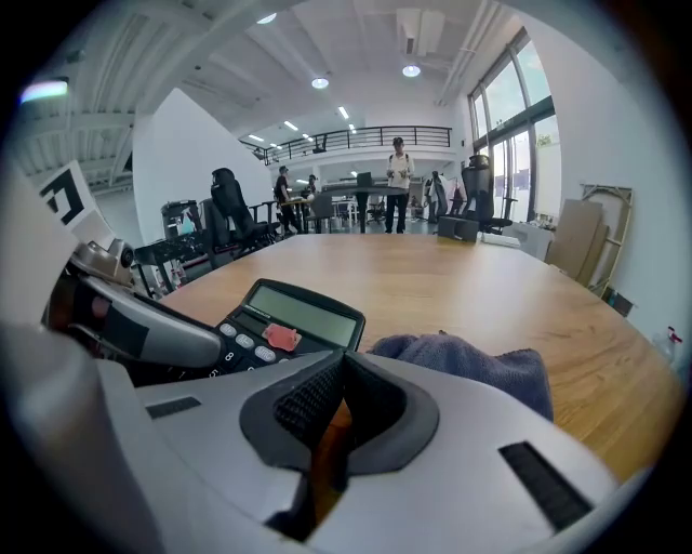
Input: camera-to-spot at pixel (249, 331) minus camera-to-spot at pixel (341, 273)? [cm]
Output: -21.0 centimetres.
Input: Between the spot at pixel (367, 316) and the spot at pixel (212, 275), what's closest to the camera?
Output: The spot at pixel (367, 316).
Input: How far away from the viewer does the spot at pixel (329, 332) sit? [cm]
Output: 12.4 centimetres.
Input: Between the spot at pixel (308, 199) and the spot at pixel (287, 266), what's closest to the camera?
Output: The spot at pixel (287, 266).
